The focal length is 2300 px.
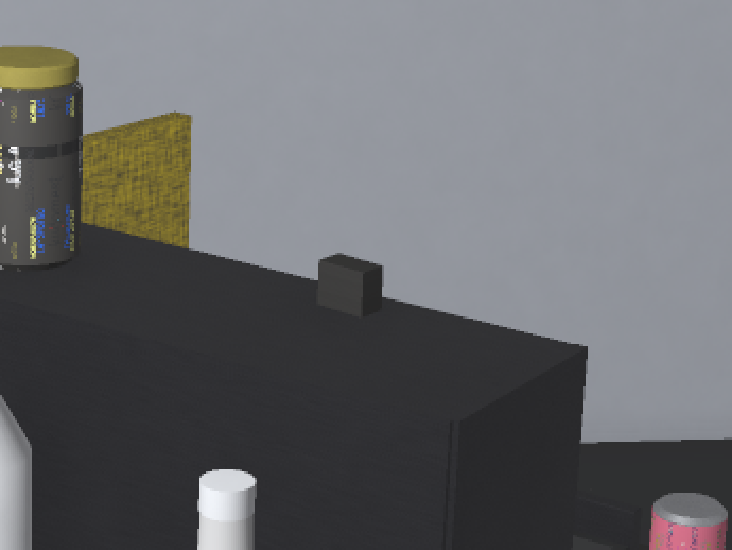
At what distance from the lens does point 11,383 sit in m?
1.490

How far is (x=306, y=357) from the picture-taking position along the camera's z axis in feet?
4.588

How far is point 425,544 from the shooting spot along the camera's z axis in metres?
1.340

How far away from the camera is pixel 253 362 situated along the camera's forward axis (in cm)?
138.7

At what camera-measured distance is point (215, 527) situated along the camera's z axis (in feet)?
4.011

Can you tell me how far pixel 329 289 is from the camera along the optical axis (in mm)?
1484

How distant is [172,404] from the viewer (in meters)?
1.420
